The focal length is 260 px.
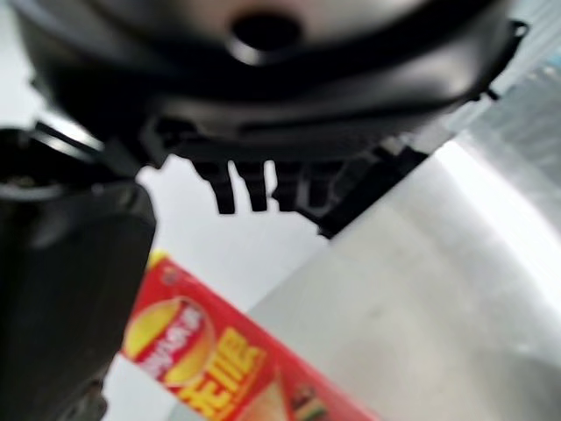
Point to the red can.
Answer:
(223, 364)

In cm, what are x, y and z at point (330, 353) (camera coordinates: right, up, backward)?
(6.4, -17.0, -33.6)

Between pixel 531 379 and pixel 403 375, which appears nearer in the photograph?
pixel 531 379

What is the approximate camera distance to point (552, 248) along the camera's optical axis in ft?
0.582

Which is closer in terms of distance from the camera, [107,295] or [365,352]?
[107,295]

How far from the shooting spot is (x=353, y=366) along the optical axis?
284 millimetres

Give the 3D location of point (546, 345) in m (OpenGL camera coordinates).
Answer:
(0.150, -0.071, -0.146)

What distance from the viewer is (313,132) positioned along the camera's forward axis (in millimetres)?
62

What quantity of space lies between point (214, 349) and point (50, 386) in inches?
4.19

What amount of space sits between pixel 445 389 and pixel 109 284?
22.2 centimetres

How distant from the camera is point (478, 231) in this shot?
24.4cm

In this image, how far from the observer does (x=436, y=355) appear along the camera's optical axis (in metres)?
0.206

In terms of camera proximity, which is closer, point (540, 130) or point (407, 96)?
point (407, 96)

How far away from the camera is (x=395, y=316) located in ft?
0.891

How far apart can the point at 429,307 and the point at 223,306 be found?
7.42 inches

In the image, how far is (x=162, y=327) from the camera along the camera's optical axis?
14.9 centimetres

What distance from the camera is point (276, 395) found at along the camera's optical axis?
0.510 feet

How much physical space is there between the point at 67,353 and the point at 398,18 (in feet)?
0.295
